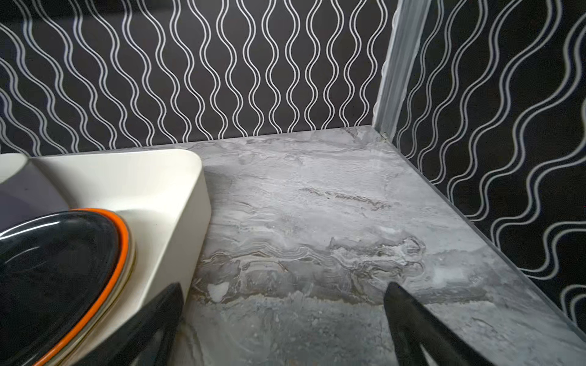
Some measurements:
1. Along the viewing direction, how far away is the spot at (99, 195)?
28.8cm.
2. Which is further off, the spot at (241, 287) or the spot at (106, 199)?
The spot at (106, 199).
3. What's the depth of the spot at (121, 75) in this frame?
39.9cm.
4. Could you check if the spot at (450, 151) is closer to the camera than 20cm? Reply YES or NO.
NO.
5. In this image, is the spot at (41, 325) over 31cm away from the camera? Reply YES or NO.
NO.
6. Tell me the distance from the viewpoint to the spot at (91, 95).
41.3cm.
